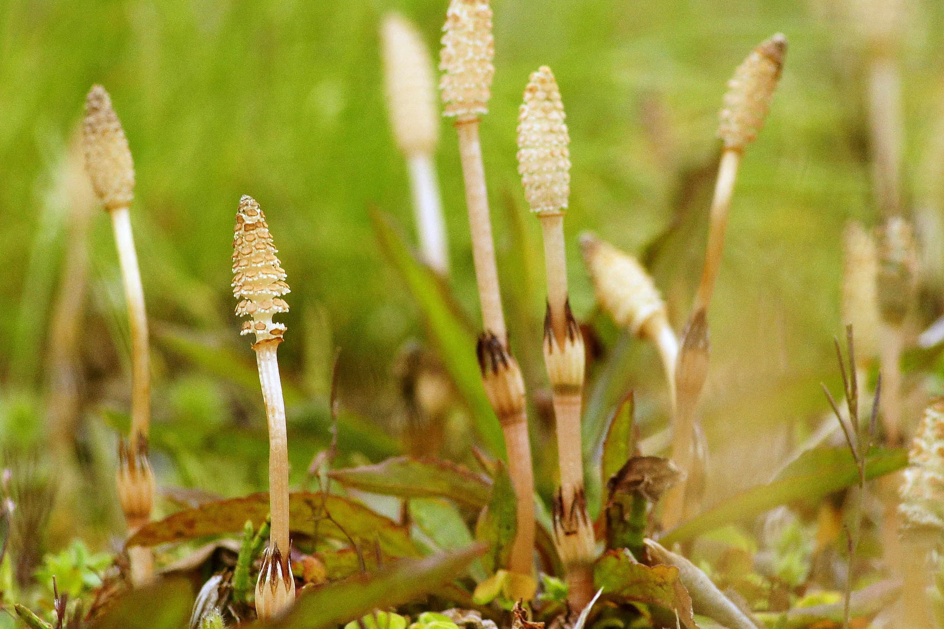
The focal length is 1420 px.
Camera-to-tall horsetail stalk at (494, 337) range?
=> Maybe 270 millimeters.
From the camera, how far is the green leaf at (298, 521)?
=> That's 278 millimeters.
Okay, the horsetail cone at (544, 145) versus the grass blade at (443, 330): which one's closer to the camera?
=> The horsetail cone is nearer.
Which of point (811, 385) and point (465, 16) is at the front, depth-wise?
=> Point (465, 16).
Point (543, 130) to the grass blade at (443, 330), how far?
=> Somewhere around 110 millimeters.
